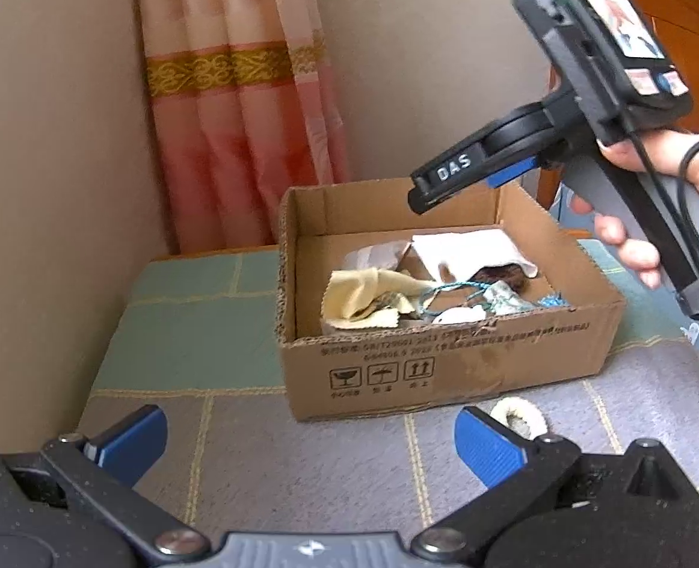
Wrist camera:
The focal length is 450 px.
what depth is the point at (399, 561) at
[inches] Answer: 2.2
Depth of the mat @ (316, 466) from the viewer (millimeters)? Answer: 275
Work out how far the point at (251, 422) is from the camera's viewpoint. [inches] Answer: 12.0
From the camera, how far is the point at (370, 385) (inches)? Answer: 11.3
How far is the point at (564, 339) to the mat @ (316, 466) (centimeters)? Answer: 19.2
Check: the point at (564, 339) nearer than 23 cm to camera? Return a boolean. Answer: false
